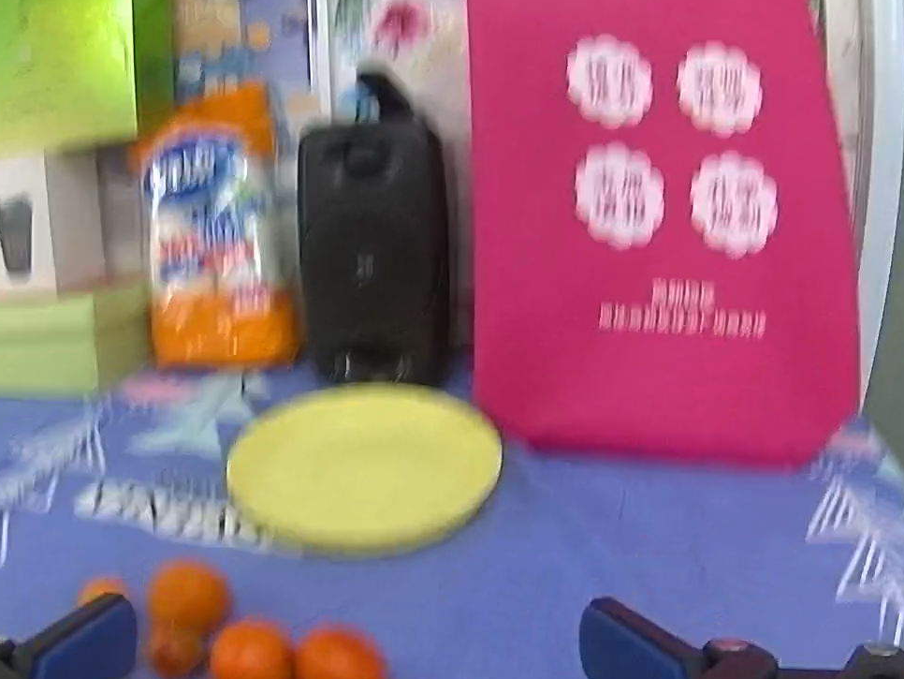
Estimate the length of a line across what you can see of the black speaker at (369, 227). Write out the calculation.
Actual size ≈ 12.7 cm
Endpoints: (298, 230), (449, 225)
Size in pixels = √((449 − 298)² + (230 − 225)²) = 151 px
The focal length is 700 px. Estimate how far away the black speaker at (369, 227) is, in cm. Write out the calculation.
Depth = focal length × actual size ÷ size in pixels = 700 × 12.7 ÷ 151 = 58.9 cm
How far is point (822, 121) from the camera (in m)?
0.41
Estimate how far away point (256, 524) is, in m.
0.44
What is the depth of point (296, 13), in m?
0.60
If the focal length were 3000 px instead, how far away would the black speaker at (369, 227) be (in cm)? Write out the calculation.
Depth = focal length × actual size ÷ size in pixels = 3000 × 12.7 ÷ 151 = 252.3 cm
